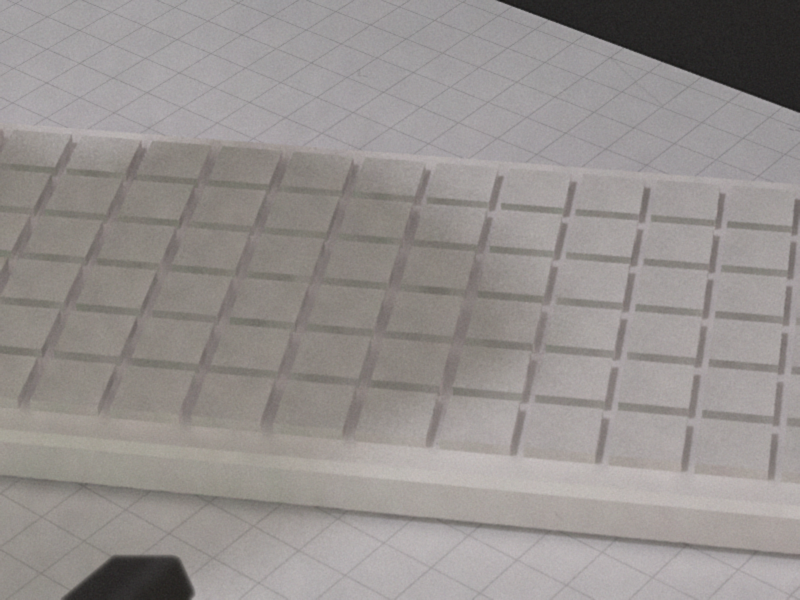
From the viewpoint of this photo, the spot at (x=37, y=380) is five hundred ninety-eight millimetres away.
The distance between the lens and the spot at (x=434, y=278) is six hundred twenty-two millimetres.
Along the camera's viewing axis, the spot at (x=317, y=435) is five hundred seventy-eight millimetres out.
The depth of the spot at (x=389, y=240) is six hundred thirty-seven millimetres.
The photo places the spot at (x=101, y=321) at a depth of six hundred eleven millimetres.
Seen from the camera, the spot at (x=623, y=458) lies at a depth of five hundred sixty-six millimetres.
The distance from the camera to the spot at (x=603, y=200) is six hundred forty-seven millimetres.
